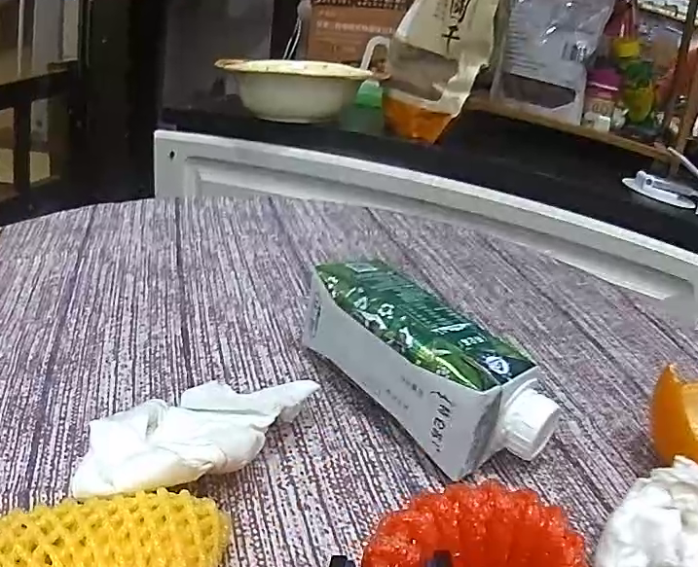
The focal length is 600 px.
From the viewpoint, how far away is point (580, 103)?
762mm

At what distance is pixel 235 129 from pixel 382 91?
195 mm

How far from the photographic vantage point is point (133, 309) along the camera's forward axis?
349mm

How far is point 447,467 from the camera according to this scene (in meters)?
0.235

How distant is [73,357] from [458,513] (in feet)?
0.817

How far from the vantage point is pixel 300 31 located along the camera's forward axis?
986 millimetres

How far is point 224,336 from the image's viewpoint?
0.329 m

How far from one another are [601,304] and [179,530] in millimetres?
351

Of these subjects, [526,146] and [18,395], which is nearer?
[18,395]

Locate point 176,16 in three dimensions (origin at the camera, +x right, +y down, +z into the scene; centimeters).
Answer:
(-38.5, -61.8, 121.8)

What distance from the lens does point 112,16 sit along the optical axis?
1.180 meters

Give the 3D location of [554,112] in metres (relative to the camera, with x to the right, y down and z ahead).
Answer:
(0.276, -0.249, 0.779)

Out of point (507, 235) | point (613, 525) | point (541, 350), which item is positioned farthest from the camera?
point (507, 235)

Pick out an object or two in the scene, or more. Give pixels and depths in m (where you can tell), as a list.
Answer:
- table (157, 313): 0.347 m
- red net (478, 547)

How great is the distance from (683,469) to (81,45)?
1.449 m

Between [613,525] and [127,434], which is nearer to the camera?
[613,525]

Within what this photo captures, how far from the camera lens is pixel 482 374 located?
0.740ft

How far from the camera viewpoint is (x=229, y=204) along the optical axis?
20.83 inches
